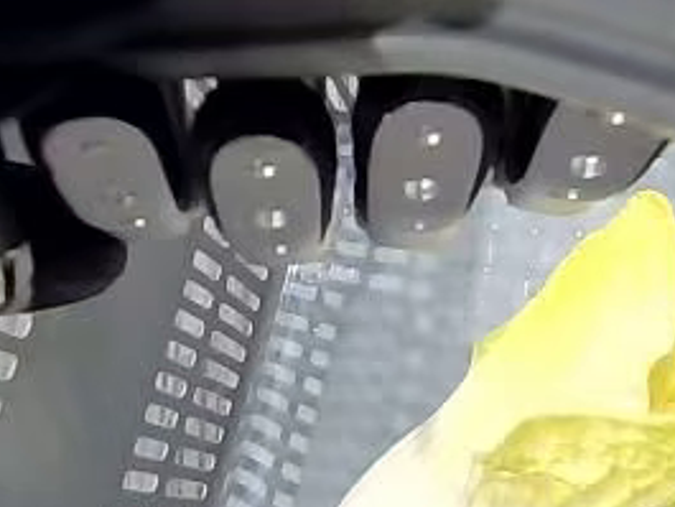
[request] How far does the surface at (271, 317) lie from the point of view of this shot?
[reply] That's 0.371 m.
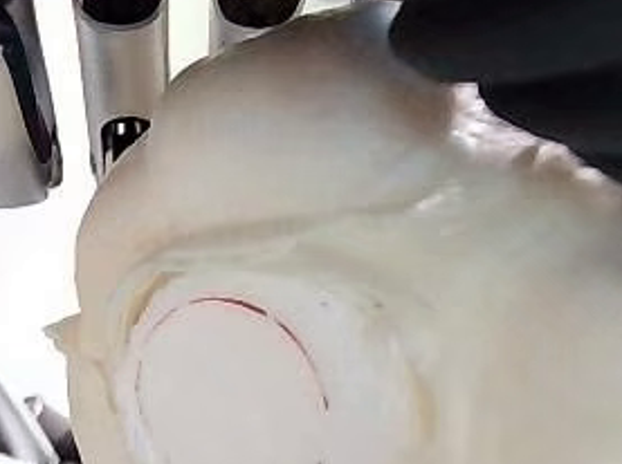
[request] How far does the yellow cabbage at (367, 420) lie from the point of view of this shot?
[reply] That's 0.082 m.
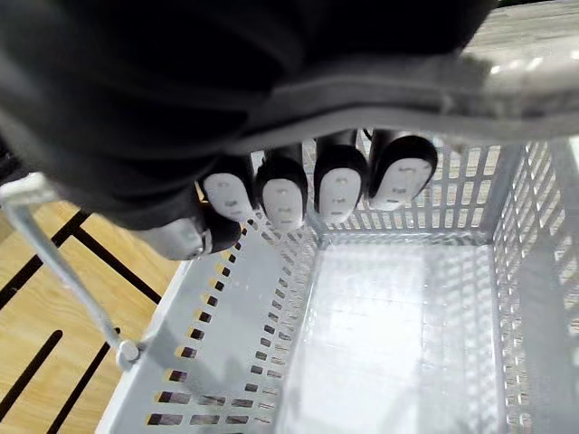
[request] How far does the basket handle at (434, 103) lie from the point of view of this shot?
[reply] That's 0.055 m.
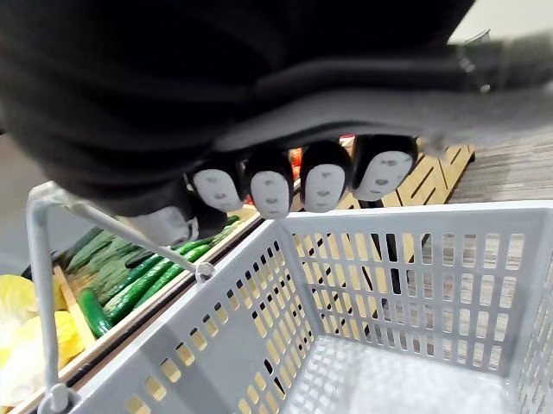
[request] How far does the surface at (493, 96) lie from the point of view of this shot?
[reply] That's 0.051 m.
